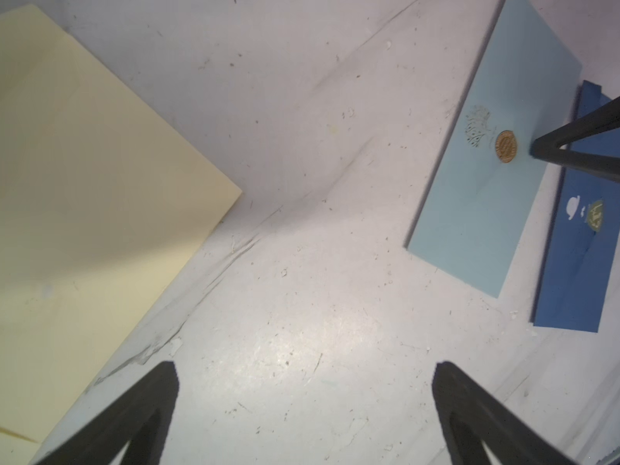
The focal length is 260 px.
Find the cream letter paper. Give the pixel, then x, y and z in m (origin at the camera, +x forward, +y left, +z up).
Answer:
[63, 200], at (0.135, 0.128, 0.015)

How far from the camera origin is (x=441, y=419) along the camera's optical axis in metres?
0.09

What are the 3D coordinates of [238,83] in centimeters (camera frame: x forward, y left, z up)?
(15.5, 4.3, 8.3)

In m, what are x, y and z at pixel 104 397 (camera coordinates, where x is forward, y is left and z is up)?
(0.150, 0.117, -0.088)

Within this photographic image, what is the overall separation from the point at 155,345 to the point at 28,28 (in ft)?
0.54

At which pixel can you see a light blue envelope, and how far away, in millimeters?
(485, 209), 223 millimeters

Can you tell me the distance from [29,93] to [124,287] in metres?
0.10

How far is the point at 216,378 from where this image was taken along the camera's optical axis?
0.17 m

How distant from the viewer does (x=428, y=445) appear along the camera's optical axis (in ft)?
0.75

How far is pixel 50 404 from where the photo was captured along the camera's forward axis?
0.14 metres

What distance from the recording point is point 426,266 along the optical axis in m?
0.21

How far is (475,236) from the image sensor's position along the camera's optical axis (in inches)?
8.76

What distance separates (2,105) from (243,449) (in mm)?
226

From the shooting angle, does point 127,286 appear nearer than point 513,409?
Yes

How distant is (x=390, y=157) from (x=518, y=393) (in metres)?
0.26

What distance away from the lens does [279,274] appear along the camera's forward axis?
6.84 inches

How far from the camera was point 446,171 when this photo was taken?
207 mm

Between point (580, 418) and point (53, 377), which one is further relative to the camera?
point (580, 418)

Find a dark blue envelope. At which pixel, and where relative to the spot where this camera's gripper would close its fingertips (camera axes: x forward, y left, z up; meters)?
[579,257], offset (0.165, -0.270, 0.026)

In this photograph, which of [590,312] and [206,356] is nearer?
[206,356]
